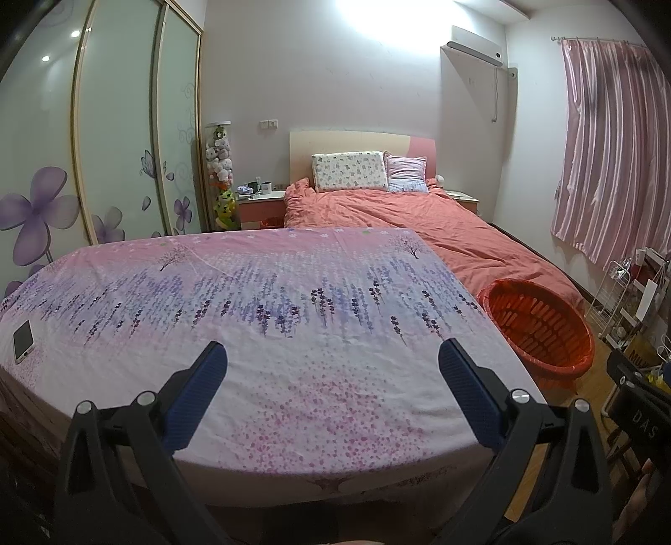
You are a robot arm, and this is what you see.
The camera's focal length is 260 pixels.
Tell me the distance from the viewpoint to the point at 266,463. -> 6.7 in
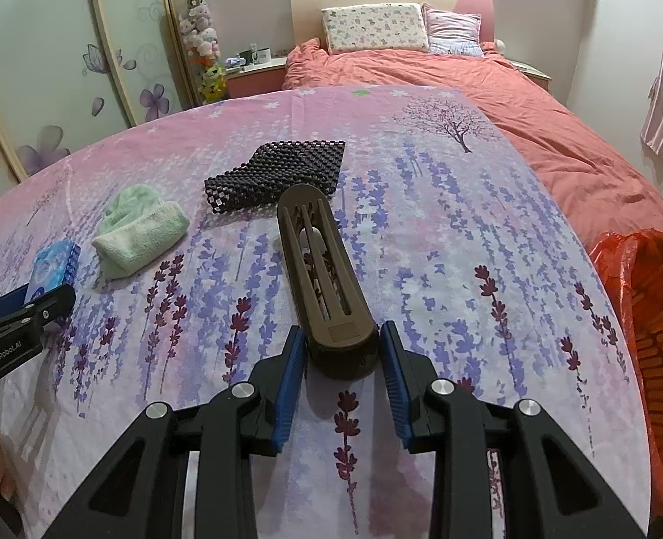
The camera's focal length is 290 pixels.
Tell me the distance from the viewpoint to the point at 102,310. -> 5.8 in
